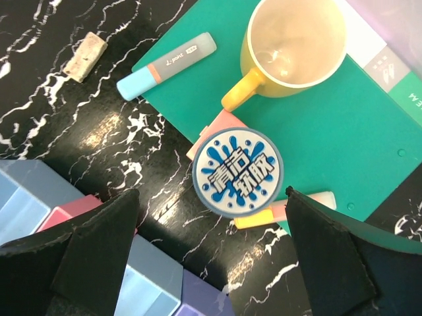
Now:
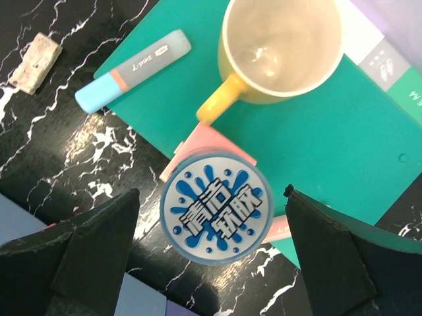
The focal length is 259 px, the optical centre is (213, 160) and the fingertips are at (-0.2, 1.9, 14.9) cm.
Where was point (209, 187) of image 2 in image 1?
[232, 154]
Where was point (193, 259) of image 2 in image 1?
[216, 212]
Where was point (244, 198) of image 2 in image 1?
[260, 164]
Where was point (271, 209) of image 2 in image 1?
[282, 173]
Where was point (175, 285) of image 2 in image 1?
[191, 257]
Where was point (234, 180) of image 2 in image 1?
[252, 149]
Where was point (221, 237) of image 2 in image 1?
[240, 195]
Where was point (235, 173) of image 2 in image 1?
[254, 143]
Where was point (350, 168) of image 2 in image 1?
[352, 159]
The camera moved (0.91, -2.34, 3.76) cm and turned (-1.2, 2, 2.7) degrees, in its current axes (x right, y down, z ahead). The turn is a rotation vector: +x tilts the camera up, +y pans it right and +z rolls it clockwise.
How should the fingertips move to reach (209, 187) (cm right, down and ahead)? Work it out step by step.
In image 1: (232, 154)
Lens distortion: small
With the camera's turn undone = (232, 154) rotated by (1.2, -2, -2.7) degrees = (223, 148)
Shift in y = 148 - 187 = -39 px
Pixels from centre = 148 - 160 = -12 px
Depth = (focal length * move down - pixels from centre * move ahead) / shift = (259 * (-2.34) - (-12) * 3.76) / (-39) = (-606.06 - (-45.12)) / (-39) = -560.94 / (-39) = 14.4 cm
Right of the camera = (x - centre x) * depth / focal length = (209 - 213) * 14.4 / 259 = -0.2 cm
Down from the camera = (y - centre y) * depth / focal length = (187 - 160) * 14.4 / 259 = 1.5 cm
From the fingertips = (right, down, depth) - fingertips = (-0.2, 1.5, 14.4) - (-0.2, 1.9, 14.9) = (0.0, -0.4, -0.5) cm
Between the fingers? yes
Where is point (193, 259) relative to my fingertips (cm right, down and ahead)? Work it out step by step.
In image 1: (216, 212)
Lens distortion: small
With the camera's turn undone = (216, 212) rotated by (1.2, -2, -2.7) degrees = (209, 206)
Shift in y = 206 - 259 = -53 px
Pixels from centre = 206 - 160 = 46 px
Depth = (focal length * move down - pixels from centre * move ahead) / shift = (259 * (-2.34) - 46 * 3.76) / (-53) = (-606.06 - 172.96) / (-53) = -779.02 / (-53) = 14.7 cm
Right of the camera = (x - centre x) * depth / focal length = (193 - 213) * 14.7 / 259 = -1.1 cm
Down from the camera = (y - centre y) * depth / focal length = (259 - 160) * 14.7 / 259 = 5.6 cm
From the fingertips = (right, down, depth) - fingertips = (-1.1, 5.6, 14.7) - (-0.2, 1.9, 14.9) = (-0.9, 3.7, -0.2) cm
Between the fingers? no
